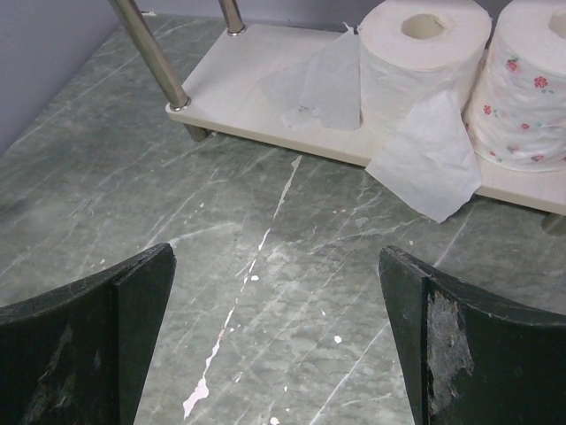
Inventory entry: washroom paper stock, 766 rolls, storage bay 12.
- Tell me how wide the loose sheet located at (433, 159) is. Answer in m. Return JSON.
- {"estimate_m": 0.10}
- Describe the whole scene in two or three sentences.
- Two rolls of paper stand on a low white shelf with metal posts, and thin white paper sheets lie or hang beside them. The shelf is on a grey-green floor with pale, marble-like veins. Two dark gripper fingers reach in from the bottom corners.
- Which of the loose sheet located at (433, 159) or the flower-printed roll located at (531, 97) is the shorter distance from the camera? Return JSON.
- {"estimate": "flower-printed roll"}
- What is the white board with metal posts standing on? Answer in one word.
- Floor
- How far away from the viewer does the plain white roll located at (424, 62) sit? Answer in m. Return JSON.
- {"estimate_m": 0.28}
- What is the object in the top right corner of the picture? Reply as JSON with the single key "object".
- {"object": "paper roll with a flower pattern"}
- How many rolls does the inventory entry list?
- 766 rolls
